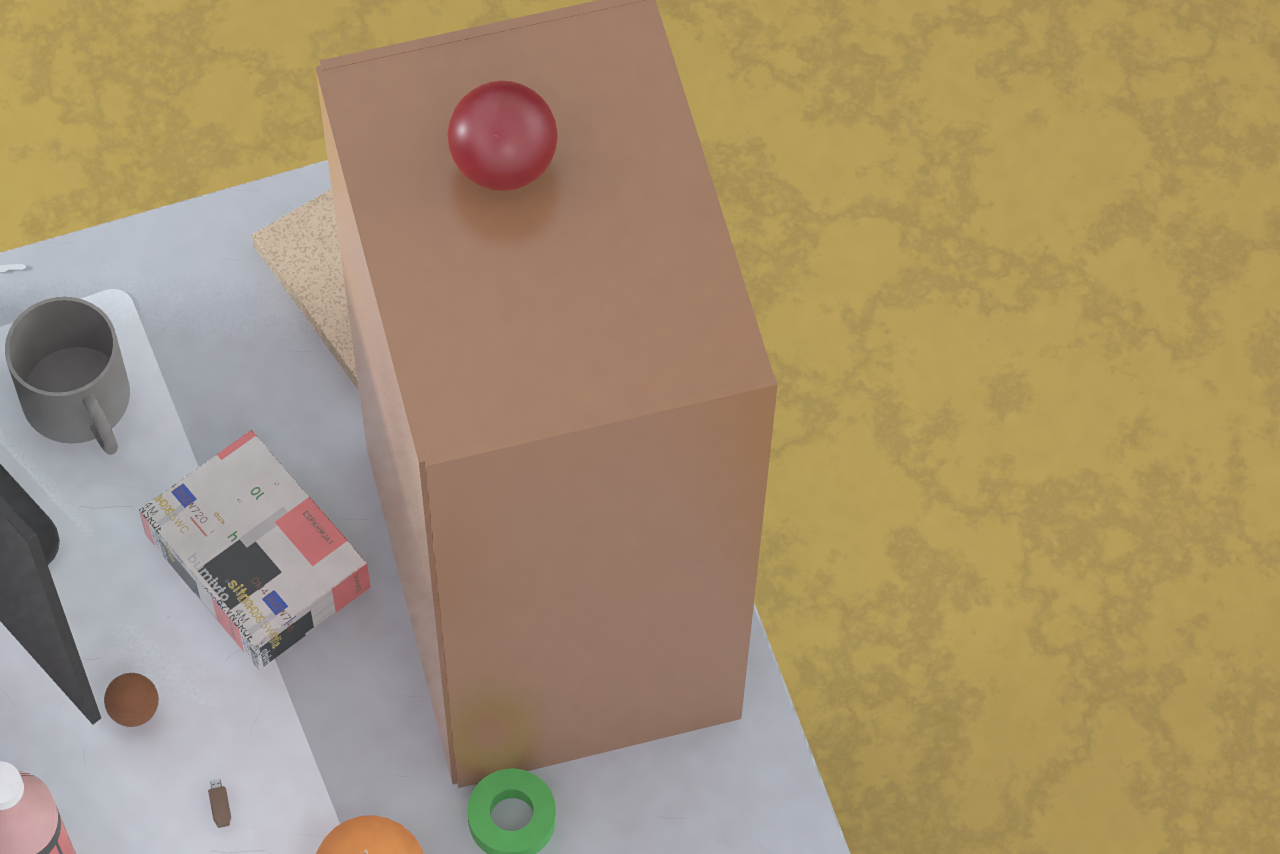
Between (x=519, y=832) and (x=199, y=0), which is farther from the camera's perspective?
(x=199, y=0)

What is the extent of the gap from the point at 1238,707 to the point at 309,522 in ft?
3.51

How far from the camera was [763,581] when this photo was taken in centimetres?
329.7

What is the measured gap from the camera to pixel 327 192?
2.73 meters

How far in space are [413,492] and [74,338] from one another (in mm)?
595

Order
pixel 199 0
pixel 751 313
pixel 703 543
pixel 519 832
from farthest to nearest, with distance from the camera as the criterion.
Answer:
pixel 199 0
pixel 519 832
pixel 703 543
pixel 751 313

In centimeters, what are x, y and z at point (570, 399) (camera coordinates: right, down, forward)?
(-4.1, -1.6, 205.9)

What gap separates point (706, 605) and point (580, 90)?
39.1 cm

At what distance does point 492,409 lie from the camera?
2.06 m

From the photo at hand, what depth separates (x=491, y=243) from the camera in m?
2.10

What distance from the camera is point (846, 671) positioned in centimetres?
325.8

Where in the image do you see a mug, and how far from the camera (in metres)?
(68, 371), 2.674 metres

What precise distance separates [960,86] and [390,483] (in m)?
1.29

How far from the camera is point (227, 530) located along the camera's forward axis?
256.9 cm

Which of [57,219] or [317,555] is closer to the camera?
[317,555]

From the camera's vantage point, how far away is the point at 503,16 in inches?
140.60

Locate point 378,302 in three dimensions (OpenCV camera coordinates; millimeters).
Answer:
(-158, -75, 2086)

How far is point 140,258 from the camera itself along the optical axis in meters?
2.73
